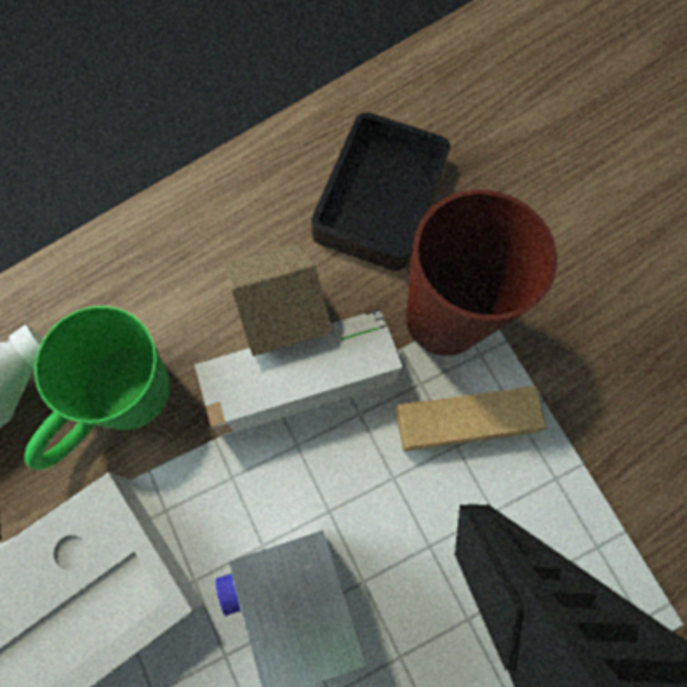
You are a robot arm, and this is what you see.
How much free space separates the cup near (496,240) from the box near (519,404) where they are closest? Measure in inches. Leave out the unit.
1.3
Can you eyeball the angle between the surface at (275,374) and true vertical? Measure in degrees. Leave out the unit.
90
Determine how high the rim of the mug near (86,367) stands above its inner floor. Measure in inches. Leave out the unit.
2.7
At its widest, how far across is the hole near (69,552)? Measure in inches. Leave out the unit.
0.8
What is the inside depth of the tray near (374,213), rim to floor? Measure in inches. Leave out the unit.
0.8
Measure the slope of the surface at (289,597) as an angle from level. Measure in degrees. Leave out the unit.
0
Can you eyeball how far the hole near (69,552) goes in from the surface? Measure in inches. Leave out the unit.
0.2
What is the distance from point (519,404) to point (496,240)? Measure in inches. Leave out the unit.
4.4
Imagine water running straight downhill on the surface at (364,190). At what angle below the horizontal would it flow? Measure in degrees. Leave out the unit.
0
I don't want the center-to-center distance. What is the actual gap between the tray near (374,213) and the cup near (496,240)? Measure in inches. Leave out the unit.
0.8
